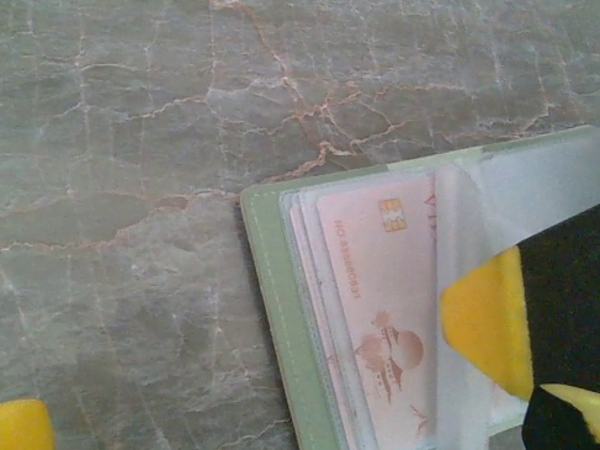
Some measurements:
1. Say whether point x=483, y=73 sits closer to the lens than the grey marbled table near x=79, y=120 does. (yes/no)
No
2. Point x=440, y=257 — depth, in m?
0.177 meters
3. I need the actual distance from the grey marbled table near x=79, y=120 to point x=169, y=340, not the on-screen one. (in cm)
7.8 centimeters
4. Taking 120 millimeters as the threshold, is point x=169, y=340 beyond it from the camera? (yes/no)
Yes
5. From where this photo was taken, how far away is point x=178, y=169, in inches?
6.4 inches
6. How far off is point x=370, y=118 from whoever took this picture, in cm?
18.8 centimeters
